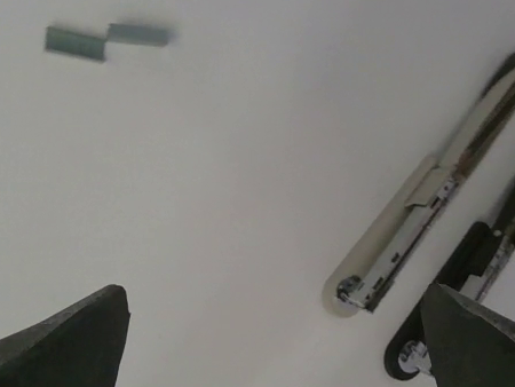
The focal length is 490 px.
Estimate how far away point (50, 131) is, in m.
0.290
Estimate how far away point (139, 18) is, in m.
0.302
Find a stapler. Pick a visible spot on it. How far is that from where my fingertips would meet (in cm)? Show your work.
Where the fingertips would meet: pixel (274, 294), depth ≈ 14.9 cm
Stapler: pixel (437, 181), depth ≈ 38.8 cm
Forward = object depth - fingertip depth = 38.8 - 14.9 = 23.9 cm
Right of the fingertips ≈ 12.6 cm
Down from the fingertips ≈ -6.1 cm
Total distance = √(forward² + right² + down²) = √(23.9² + 12.6² + (-6.1)²) = 27.7 cm
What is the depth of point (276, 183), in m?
0.355
